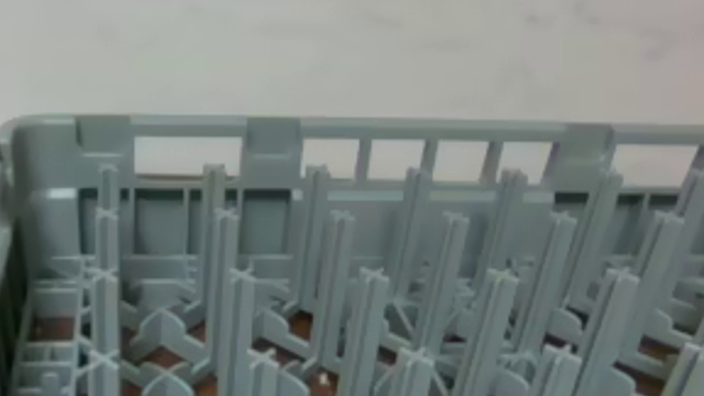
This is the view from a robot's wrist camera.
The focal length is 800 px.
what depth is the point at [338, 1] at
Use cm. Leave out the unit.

57.9

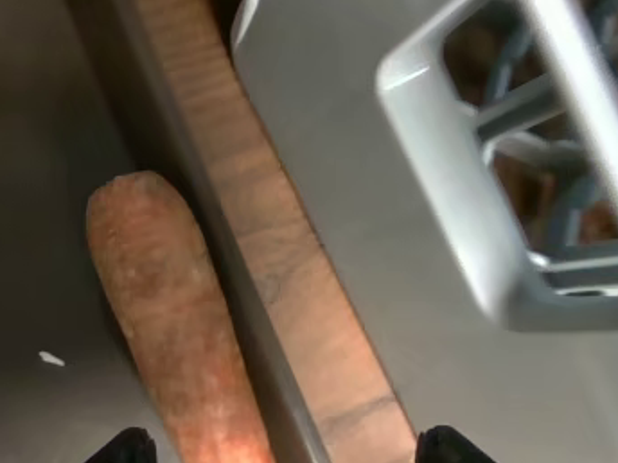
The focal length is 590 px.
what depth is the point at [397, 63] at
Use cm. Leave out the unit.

12.2

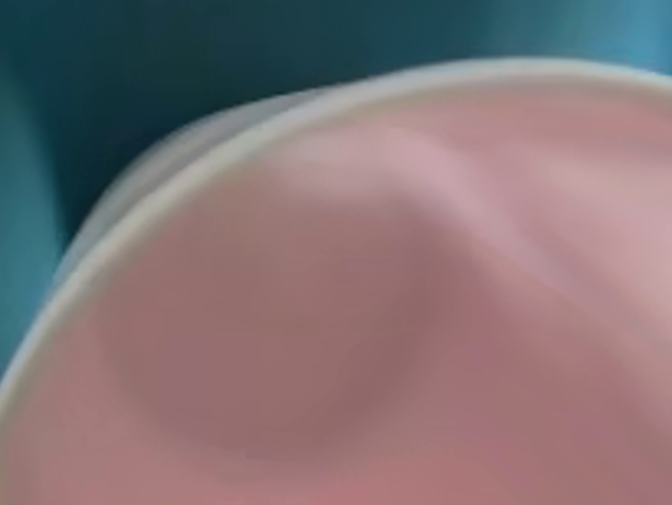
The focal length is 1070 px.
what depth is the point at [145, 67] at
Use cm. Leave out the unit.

14.2

